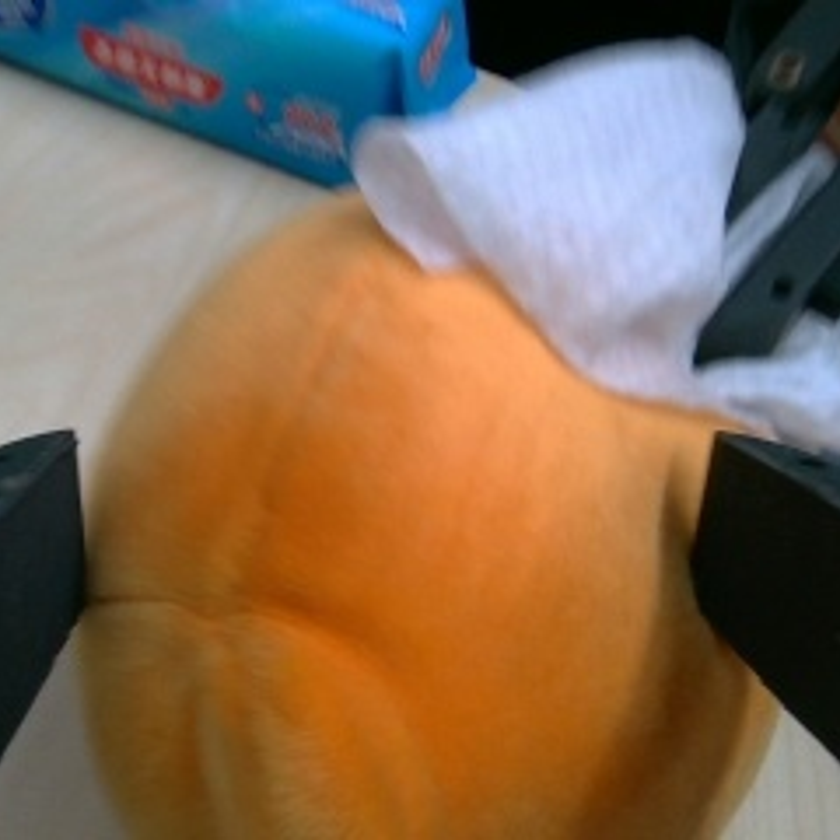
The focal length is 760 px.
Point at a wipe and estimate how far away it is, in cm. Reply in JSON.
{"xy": [554, 187], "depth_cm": 11.1}
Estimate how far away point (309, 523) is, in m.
0.09
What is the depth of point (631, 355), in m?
0.11
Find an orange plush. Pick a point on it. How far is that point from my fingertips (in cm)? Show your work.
Where the fingertips would meet: at (391, 463), depth ≈ 11.2 cm
Orange plush: at (400, 652), depth ≈ 8.4 cm
Forward = object depth − fingertip depth = 8.4 − 11.2 = -2.8 cm
Right of the fingertips ≈ -0.2 cm
Down from the fingertips ≈ 1.9 cm
Straight-line distance = √(forward² + right² + down²) = √((-2.8)² + (-0.2)² + 1.9²) = 3.4 cm
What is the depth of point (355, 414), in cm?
10.0
